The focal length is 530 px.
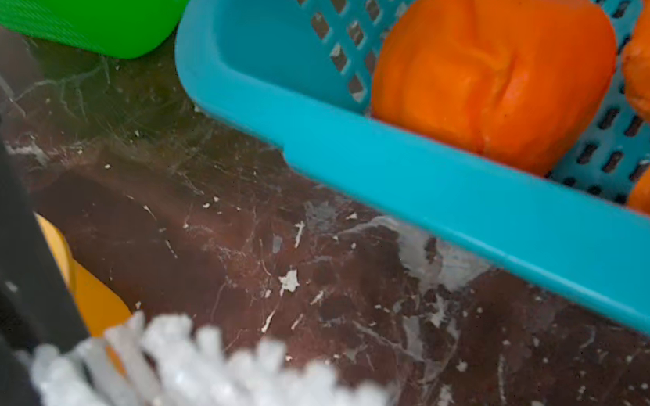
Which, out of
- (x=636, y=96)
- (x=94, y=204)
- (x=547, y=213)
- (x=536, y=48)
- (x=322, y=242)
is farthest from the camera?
(x=94, y=204)

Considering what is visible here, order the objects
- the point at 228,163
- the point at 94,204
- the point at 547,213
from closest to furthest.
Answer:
1. the point at 547,213
2. the point at 228,163
3. the point at 94,204

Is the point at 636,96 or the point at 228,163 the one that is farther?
the point at 228,163

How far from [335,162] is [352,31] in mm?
99

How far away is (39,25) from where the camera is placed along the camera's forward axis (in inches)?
14.06

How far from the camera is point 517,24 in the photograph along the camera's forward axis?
6.53 inches

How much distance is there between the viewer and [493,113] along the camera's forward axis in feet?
0.55

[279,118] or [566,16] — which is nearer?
[279,118]

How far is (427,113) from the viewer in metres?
0.18

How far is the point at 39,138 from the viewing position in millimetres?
354

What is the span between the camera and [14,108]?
384 mm

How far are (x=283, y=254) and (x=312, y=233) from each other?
0.052 ft

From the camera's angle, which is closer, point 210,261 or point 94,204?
point 210,261

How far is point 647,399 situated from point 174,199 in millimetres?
222

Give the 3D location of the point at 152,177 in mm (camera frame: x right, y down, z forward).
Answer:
(-98, -12, 296)

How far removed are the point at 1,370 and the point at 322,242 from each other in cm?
17.7

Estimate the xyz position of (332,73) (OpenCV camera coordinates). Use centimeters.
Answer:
(0.1, -4.1, 20.0)

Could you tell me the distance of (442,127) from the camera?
0.18 meters

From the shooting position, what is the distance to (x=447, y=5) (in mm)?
177

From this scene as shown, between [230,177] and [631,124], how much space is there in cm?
17.2

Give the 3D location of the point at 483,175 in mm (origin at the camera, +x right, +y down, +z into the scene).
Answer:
(29, -4, 106)

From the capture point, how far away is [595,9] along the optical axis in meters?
0.18

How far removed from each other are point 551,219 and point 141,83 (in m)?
0.30
